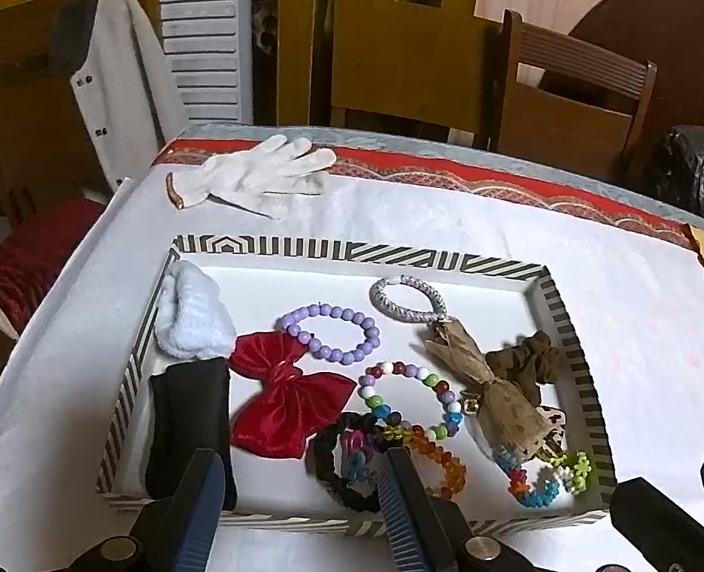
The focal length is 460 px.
Measured in 3D, the distance from the spot at pixel [686, 279] to the spot at pixel [100, 253] is 27.4 in.
The estimated depth of the spot at pixel [100, 253] from the camera is 15.8 in.
Of the two, the spot at pixel [686, 279] and the spot at pixel [482, 328], the farther is the spot at pixel [686, 279].
The distance separating the spot at pixel [482, 328] and the spot at pixel [166, 162] is roughly 16.1 in.
